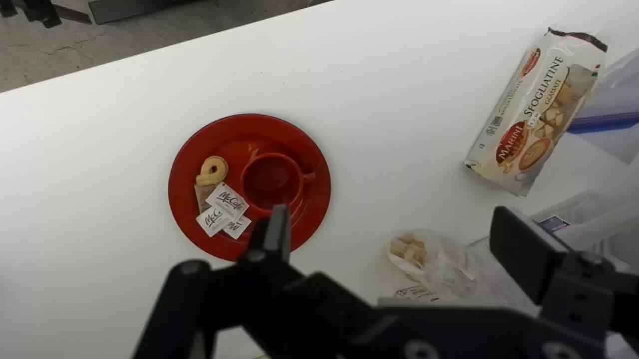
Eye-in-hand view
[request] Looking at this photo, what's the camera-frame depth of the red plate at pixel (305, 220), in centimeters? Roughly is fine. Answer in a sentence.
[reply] The red plate at pixel (305, 220) has a depth from the camera of 63 cm.
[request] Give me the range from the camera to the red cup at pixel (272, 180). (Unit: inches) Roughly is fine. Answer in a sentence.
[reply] The camera sees the red cup at pixel (272, 180) at a depth of 23 in.
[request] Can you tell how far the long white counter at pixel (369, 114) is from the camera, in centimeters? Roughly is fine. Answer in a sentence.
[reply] Seen from the camera, the long white counter at pixel (369, 114) lies at a depth of 61 cm.
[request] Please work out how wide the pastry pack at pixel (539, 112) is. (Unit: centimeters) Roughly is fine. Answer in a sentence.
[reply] To fit around the pastry pack at pixel (539, 112), the fingers should spread 12 cm.
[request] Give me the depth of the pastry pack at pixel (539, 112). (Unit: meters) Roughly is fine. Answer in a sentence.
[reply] The pastry pack at pixel (539, 112) lies at roughly 0.59 m from the camera.
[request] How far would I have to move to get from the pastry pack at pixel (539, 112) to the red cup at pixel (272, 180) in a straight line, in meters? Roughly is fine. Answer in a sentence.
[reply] The segment joining the pastry pack at pixel (539, 112) and the red cup at pixel (272, 180) has a length of 0.45 m.
